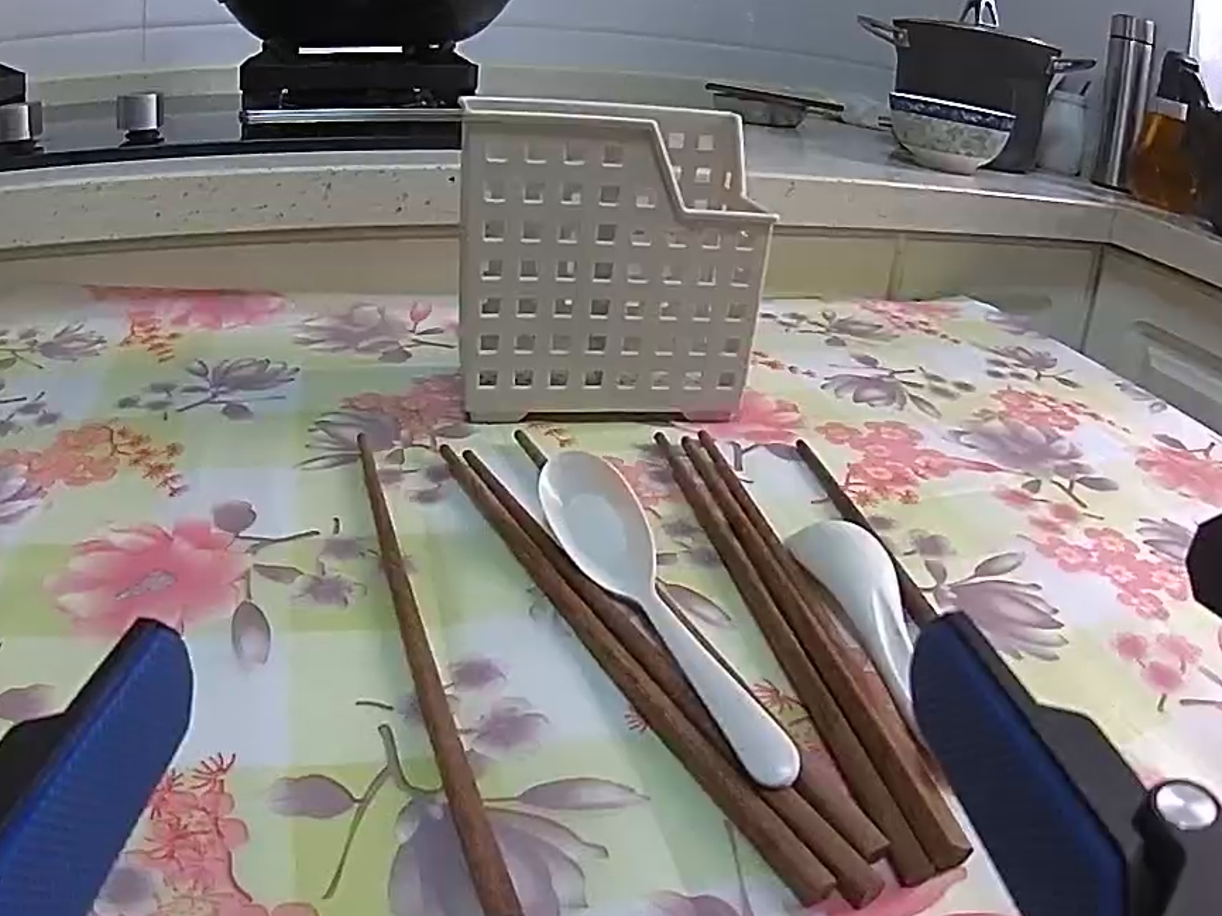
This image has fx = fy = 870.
The true width of the basket is 14 cm.
The estimated depth of the basket from the camera is 39 cm.
Between the large white spoon at pixel (591, 508) and the chopstick at pixel (481, 851), the lens is nearest to the chopstick.
